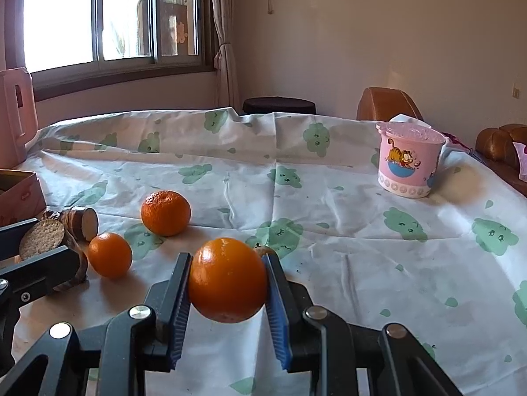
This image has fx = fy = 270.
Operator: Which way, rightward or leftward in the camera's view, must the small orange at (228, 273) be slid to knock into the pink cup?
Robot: rightward
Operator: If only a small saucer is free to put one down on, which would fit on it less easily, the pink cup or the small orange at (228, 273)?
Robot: the pink cup
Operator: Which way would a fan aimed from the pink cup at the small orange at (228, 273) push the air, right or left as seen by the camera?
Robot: left
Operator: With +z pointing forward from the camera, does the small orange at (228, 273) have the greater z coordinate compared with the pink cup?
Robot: no
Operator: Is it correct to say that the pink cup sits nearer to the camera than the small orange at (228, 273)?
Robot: no
